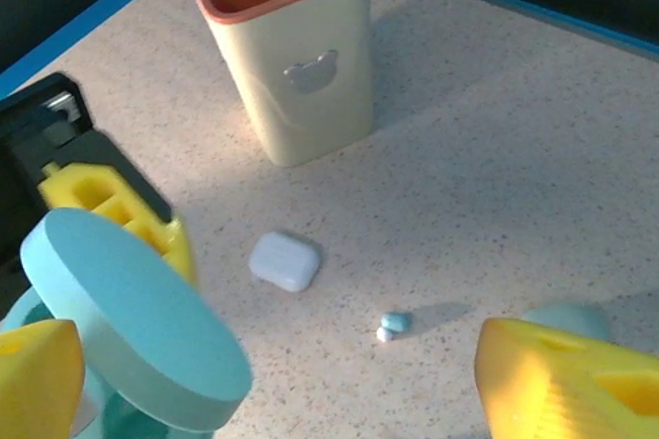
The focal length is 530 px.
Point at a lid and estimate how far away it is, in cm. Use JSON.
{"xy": [157, 344], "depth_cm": 10.5}
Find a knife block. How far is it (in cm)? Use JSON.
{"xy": [288, 15], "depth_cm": 39.3}
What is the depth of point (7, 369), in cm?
7.2
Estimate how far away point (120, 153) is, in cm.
16.2
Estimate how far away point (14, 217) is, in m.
0.173
